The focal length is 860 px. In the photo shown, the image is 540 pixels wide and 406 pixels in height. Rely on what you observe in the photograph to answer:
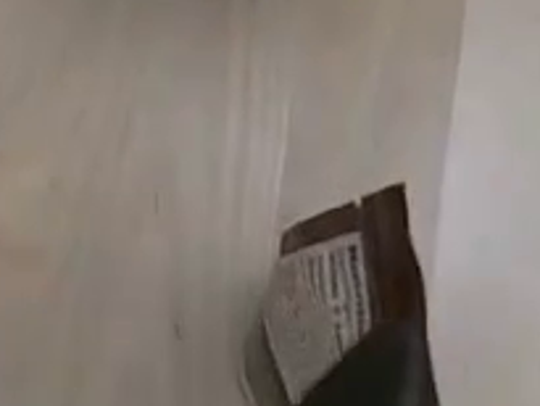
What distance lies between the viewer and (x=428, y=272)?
9.86 inches

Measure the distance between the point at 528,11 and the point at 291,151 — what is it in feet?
0.283

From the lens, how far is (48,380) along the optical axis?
251 millimetres

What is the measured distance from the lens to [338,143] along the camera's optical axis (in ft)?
0.838

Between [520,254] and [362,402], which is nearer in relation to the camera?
[362,402]

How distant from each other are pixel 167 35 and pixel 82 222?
0.198 ft

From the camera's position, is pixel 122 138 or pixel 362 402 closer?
pixel 362 402

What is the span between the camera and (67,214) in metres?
0.256

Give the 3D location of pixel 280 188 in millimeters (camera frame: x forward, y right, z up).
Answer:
(255, 4, 4)

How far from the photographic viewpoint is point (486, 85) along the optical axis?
0.256 meters

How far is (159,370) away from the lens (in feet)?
0.821

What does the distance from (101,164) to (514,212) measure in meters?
0.124

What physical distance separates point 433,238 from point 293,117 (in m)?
0.055

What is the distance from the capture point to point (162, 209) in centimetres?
25.5

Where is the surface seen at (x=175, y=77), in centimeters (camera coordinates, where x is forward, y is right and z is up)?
(25.9, -2.7, 3.7)

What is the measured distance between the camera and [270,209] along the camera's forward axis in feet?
0.833

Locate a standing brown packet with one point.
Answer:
[320,299]
